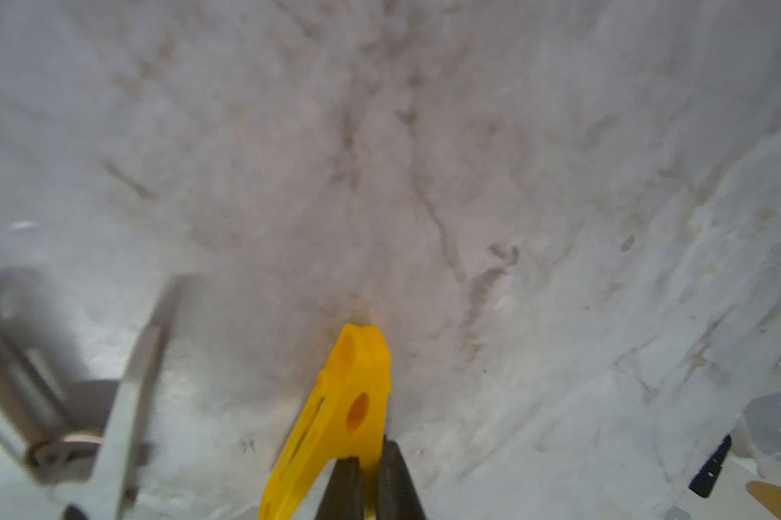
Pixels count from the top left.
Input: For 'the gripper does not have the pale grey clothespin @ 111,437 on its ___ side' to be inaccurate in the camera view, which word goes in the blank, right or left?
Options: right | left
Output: left
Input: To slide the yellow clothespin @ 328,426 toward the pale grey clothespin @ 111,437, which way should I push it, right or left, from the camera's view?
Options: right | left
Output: left
